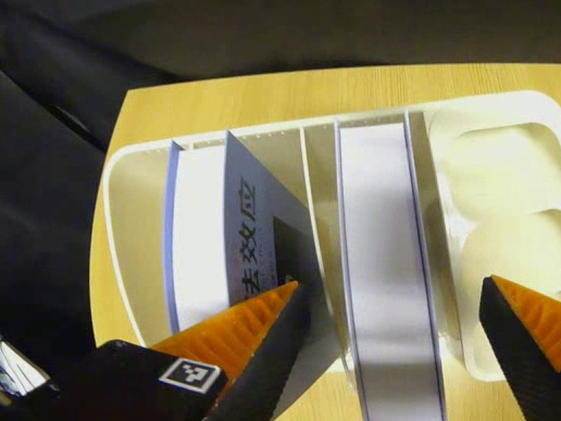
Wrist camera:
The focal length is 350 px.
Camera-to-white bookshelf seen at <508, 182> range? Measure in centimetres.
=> 15.4 centimeters.
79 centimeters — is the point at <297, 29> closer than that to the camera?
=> Yes.
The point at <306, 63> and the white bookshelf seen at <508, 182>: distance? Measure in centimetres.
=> 30.4 centimeters.
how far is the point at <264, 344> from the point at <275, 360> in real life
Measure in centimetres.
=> 1.2 centimeters.
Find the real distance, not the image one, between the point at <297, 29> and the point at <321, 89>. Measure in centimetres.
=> 8.3 centimeters.
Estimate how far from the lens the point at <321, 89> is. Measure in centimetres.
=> 36.8 centimeters.
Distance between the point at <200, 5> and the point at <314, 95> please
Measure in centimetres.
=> 17.7 centimeters.
